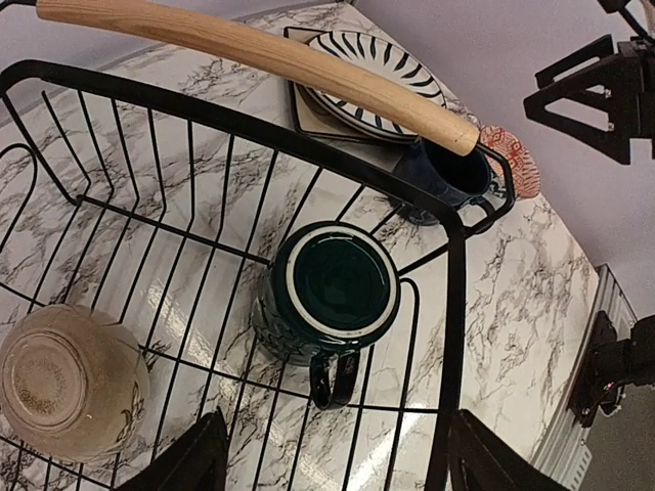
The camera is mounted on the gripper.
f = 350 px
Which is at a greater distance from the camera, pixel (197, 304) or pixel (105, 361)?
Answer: pixel (197, 304)
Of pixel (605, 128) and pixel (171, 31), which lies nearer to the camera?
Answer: pixel (171, 31)
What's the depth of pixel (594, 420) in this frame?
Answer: 0.378 meters
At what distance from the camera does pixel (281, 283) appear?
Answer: 0.189 meters
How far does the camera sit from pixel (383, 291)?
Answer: 0.208 meters
